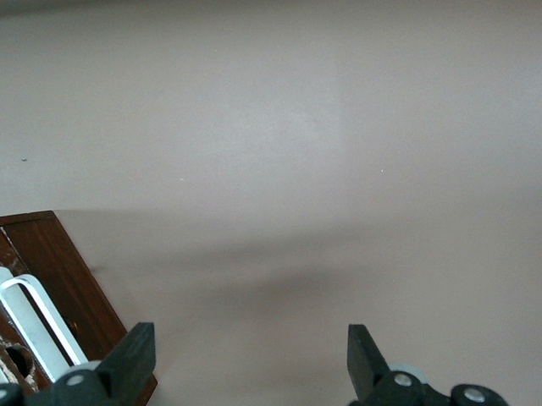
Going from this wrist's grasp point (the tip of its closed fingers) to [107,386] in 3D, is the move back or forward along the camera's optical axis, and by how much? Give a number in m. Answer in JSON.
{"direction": "back", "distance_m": 0.053}

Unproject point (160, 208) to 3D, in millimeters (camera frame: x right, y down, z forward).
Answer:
(-191, 2, 556)

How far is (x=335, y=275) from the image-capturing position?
0.576m

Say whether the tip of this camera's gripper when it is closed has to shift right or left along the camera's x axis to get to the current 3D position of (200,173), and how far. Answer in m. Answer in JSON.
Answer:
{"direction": "left", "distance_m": 0.110}

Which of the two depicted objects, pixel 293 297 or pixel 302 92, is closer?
pixel 302 92

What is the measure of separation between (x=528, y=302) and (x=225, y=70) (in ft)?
2.188

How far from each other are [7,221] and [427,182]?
2.106 feet

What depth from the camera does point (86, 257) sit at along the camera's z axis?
56.6 cm

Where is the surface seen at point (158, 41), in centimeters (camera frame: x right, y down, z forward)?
(-18.4, -26.7, 52.3)

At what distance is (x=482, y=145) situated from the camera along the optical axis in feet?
1.802

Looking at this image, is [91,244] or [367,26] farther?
[91,244]

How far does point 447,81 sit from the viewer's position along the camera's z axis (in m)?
0.535

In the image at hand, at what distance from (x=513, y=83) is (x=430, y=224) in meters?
0.266

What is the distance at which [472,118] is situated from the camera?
21.39 inches

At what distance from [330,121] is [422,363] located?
467 millimetres

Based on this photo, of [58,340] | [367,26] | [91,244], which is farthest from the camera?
[91,244]

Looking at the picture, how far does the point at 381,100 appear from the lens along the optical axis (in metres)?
0.538

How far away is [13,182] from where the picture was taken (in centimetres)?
54.7

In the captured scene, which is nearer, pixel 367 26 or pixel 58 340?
pixel 58 340

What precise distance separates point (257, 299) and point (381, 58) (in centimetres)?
45.6

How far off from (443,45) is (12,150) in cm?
72.8

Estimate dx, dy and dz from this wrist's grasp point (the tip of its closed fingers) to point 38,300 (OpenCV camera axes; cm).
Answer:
(-28.6, 6.6, 25.1)

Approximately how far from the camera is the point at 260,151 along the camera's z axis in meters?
0.547

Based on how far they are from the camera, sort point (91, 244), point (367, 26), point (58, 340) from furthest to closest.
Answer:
point (91, 244)
point (367, 26)
point (58, 340)

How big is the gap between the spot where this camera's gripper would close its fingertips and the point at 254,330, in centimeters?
45.6

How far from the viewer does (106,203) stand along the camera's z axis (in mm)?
554

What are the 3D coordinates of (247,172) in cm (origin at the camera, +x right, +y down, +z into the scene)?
(-4.3, -5.9, 55.0)
